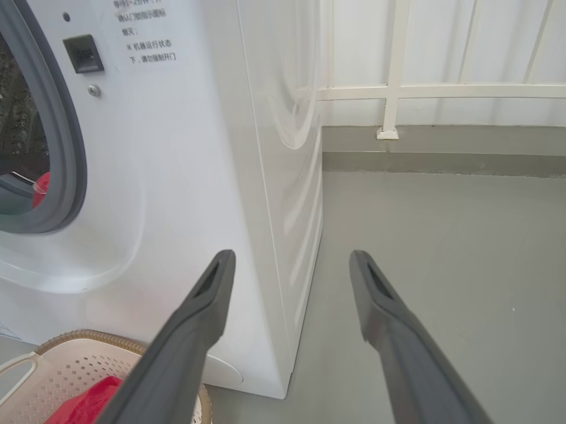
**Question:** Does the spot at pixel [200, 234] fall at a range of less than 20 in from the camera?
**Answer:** yes

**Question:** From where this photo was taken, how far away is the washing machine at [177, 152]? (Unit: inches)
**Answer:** 7.7

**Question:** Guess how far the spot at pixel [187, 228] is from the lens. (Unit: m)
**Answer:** 0.235

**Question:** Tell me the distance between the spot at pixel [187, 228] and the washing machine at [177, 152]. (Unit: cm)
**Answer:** 6.6

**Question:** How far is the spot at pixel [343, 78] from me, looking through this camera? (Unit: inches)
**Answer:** 42.3

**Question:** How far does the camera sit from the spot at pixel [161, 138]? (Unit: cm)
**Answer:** 19.3

